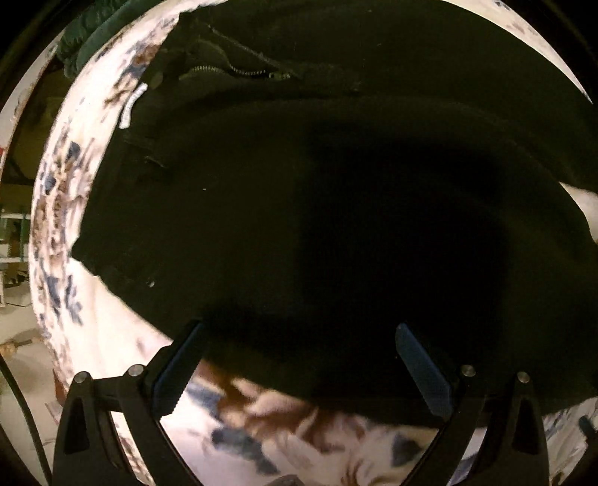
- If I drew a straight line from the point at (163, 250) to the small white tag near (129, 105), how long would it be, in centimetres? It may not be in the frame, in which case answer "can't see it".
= 22.6
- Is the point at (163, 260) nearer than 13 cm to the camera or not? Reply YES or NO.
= NO
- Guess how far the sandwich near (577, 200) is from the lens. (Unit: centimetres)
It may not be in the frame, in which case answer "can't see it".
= can't see it
